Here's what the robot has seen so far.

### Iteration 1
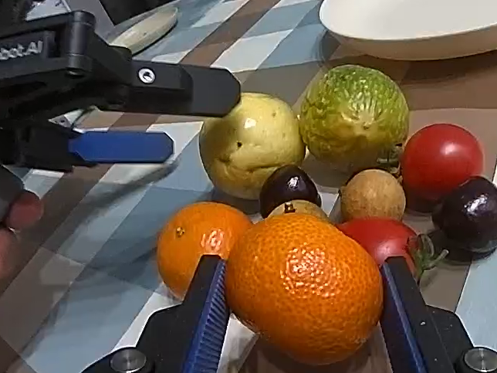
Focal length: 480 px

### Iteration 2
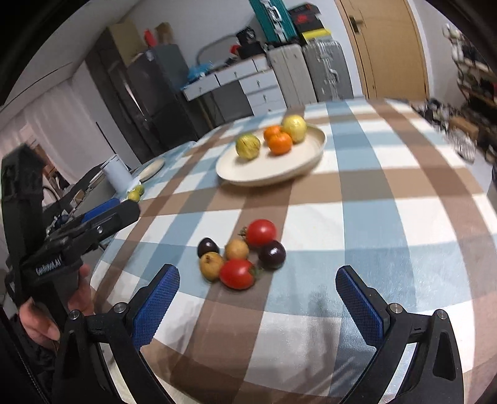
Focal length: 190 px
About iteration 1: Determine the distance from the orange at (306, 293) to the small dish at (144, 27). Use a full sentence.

The actual distance between the orange at (306, 293) and the small dish at (144, 27) is close to 104.6 cm.

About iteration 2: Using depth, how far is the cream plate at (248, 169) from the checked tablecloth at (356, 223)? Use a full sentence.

As the crow flies, the cream plate at (248, 169) to the checked tablecloth at (356, 223) is 20.9 cm.

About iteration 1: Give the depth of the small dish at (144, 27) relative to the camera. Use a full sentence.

The small dish at (144, 27) appears at a camera distance of 102.5 cm.

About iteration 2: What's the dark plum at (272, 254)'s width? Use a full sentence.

A grasp on the dark plum at (272, 254) requires a jaw opening of about 2.6 cm.

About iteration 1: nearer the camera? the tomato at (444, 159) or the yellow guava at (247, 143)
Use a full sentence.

Between the yellow guava at (247, 143) and the tomato at (444, 159), the nearer to the camera turns out to be the tomato.

